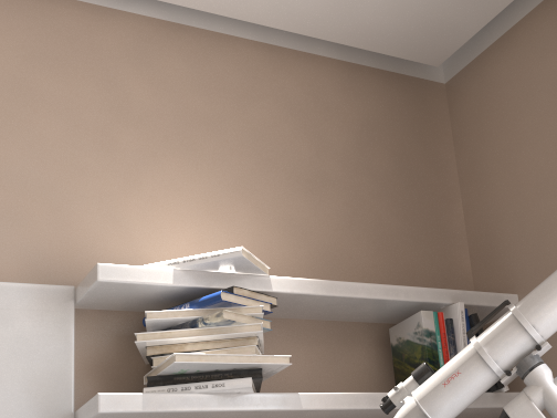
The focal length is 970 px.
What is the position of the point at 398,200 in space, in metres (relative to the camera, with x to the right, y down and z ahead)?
(0.41, -0.03, 3.33)

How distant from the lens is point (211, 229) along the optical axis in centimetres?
299

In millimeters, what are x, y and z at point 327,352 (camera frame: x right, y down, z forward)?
(148, 436, 2994)

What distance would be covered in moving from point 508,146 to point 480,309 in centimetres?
58

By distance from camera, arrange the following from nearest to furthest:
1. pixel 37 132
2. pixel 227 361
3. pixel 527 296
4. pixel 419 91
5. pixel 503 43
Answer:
pixel 527 296, pixel 227 361, pixel 37 132, pixel 503 43, pixel 419 91

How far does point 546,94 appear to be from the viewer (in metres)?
3.08

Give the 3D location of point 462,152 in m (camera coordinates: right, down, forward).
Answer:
(0.66, -0.21, 3.48)

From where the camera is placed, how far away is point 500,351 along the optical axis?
1.92 meters

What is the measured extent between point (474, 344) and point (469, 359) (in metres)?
0.03

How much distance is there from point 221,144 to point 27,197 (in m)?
0.60

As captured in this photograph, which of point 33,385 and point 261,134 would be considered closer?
point 33,385

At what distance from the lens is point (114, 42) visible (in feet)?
10.2

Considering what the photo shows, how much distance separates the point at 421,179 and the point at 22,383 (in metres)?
1.49

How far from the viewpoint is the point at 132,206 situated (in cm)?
292

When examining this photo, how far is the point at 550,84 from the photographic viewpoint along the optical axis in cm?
306

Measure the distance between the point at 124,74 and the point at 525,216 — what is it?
131 cm

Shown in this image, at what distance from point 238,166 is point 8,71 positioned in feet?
2.24

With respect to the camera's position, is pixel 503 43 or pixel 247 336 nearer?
pixel 247 336

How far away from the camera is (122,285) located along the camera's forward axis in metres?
2.59

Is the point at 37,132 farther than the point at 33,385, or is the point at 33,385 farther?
the point at 37,132

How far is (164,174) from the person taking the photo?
300 cm

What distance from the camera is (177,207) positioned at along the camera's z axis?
9.76 ft

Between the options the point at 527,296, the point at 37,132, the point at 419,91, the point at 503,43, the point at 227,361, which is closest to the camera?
the point at 527,296
